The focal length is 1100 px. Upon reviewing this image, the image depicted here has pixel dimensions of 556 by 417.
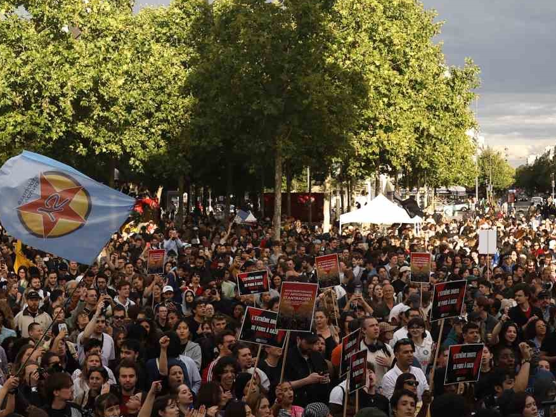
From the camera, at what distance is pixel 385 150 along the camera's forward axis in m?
49.9

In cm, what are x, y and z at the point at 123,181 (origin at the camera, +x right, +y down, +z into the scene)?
(-762, -134, 5395)

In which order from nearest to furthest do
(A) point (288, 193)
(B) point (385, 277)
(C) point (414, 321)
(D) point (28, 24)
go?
(C) point (414, 321), (B) point (385, 277), (D) point (28, 24), (A) point (288, 193)

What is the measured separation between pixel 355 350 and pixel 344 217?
74.3ft

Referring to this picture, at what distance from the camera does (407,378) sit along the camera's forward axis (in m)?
8.34

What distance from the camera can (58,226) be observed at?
1076 centimetres

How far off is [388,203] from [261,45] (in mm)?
6316

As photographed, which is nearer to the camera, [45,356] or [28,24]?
[45,356]

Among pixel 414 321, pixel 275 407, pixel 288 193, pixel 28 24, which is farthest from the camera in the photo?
pixel 288 193

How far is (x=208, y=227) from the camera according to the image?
3831cm

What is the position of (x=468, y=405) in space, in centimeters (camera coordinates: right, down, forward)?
(148, 154, 863)

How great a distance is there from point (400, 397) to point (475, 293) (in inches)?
353

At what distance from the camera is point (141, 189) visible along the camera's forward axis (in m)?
61.9

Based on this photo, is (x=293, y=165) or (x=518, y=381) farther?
(x=293, y=165)

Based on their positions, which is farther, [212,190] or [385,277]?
[212,190]

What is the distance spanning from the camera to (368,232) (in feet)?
146

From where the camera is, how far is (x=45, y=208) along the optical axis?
10759mm

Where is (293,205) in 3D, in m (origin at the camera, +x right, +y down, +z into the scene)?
(0.77, -0.14, 56.64)

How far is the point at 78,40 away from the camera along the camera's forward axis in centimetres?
3907

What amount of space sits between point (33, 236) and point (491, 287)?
8805 mm

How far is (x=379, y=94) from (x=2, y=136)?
17.8 m

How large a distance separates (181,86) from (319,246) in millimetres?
16416

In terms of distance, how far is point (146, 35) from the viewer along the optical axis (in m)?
48.5
